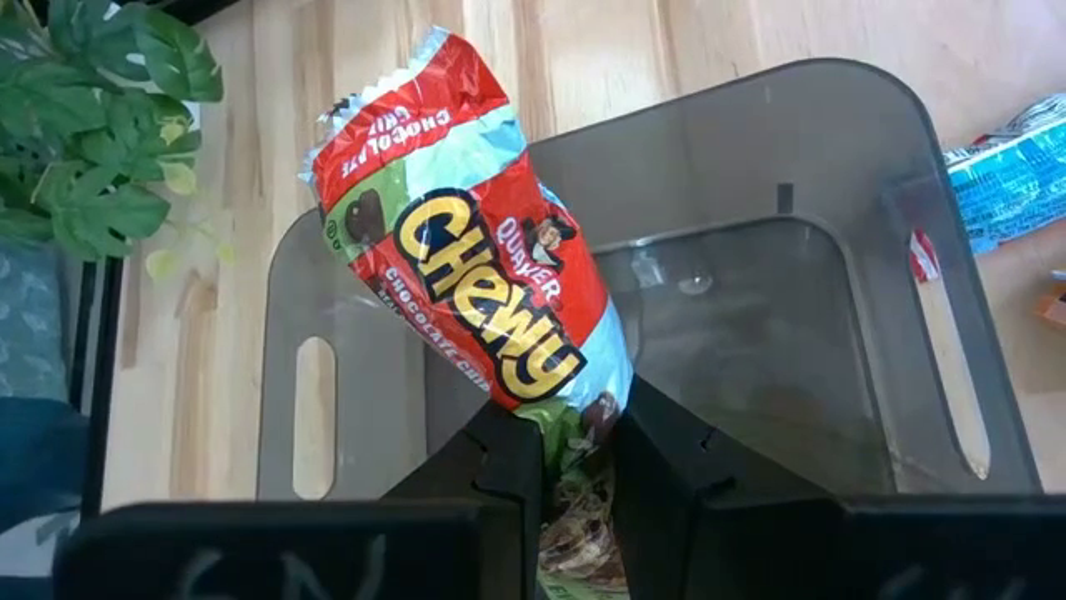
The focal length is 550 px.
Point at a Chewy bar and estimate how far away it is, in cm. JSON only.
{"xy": [460, 234], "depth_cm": 7.4}
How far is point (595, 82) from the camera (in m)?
0.241
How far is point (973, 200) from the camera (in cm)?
15.8
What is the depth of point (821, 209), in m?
0.179
